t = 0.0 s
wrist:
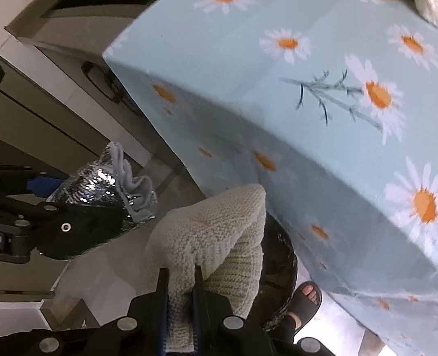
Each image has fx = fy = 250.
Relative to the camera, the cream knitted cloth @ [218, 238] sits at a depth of 0.12 m.
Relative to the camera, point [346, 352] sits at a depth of 0.73 m.
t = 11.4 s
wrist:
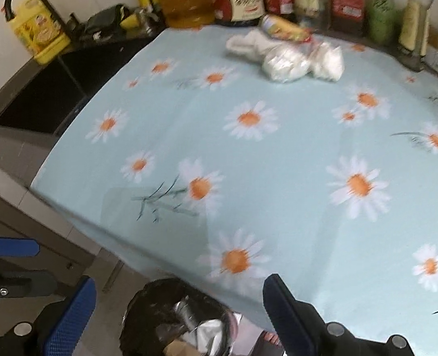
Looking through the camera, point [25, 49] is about 0.54 m away.
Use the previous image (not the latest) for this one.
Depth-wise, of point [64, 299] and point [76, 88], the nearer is point [76, 88].
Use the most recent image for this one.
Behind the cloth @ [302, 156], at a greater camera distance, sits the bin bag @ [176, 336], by 0.26 m.
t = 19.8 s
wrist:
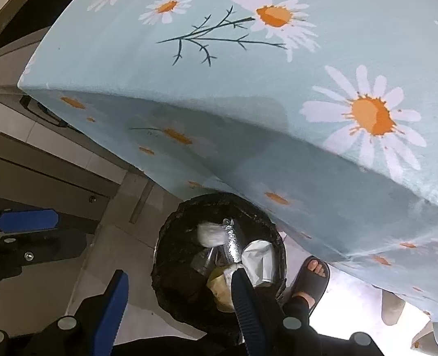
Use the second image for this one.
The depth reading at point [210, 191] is 0.23 m.
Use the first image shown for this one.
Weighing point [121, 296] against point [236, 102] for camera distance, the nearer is point [236, 102].
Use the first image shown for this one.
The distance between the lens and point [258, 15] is 0.19 m.
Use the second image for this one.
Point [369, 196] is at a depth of 0.20 m.
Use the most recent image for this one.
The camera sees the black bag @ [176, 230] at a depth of 0.47 m.
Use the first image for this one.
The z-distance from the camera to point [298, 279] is 0.89 m.
